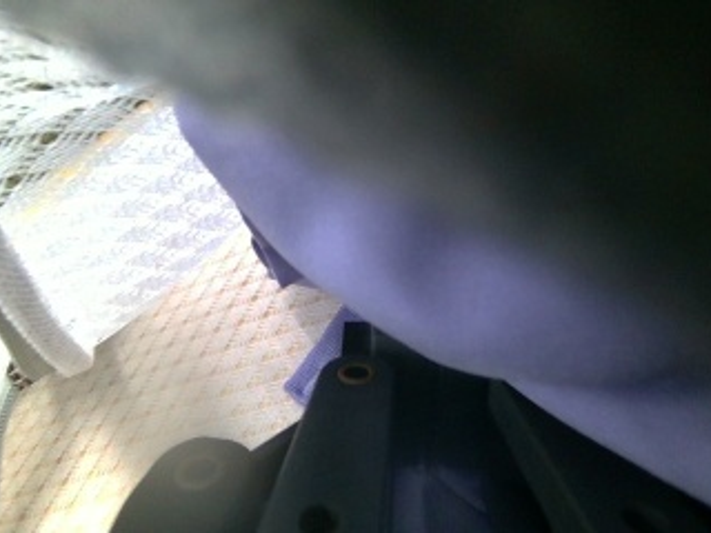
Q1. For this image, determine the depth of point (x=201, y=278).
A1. I'd estimate 14.6 centimetres.

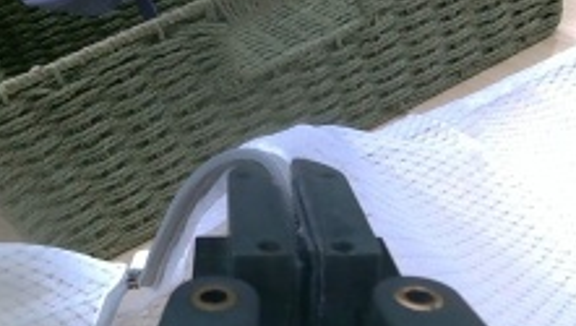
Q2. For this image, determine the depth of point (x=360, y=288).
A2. I'd estimate 7.9 centimetres.

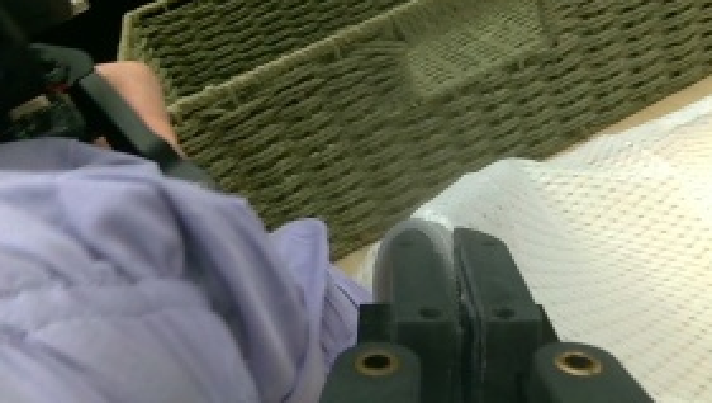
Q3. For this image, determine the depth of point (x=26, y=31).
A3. I'd estimate 14.1 centimetres.

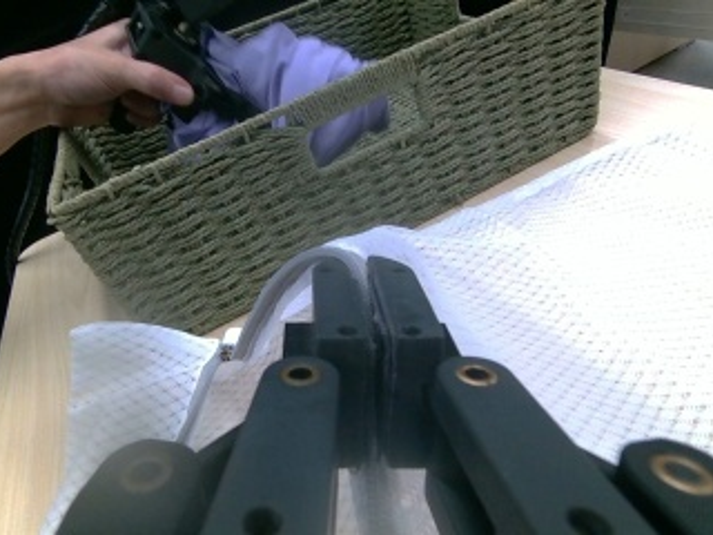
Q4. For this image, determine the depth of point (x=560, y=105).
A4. I'd estimate 37.1 centimetres.

